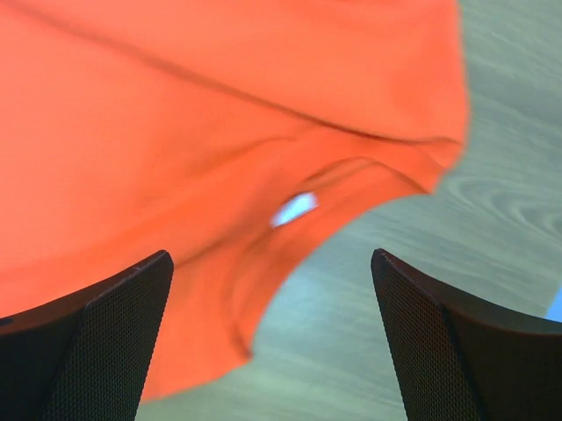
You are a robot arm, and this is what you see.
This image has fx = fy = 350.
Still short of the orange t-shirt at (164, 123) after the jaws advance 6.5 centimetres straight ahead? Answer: yep
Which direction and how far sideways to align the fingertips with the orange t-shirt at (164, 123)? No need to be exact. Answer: left by 0.07 metres
